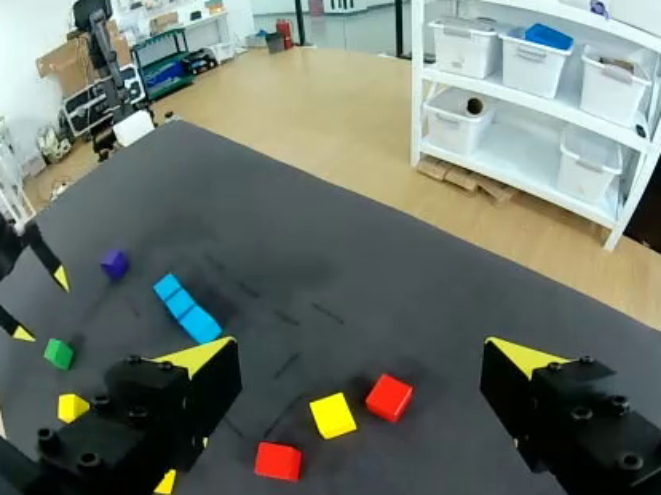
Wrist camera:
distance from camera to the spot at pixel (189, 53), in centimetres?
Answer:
around 294.2 cm
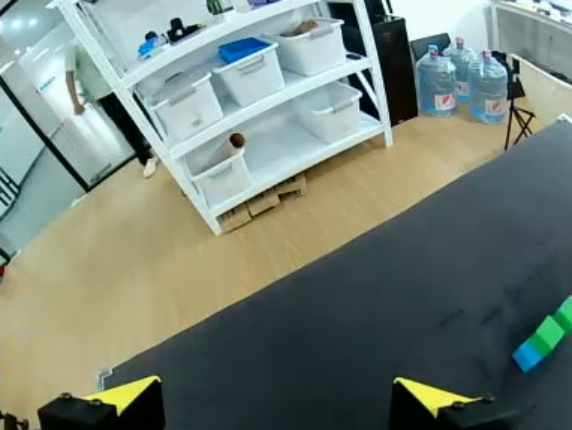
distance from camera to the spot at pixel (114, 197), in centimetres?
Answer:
around 248.8 cm
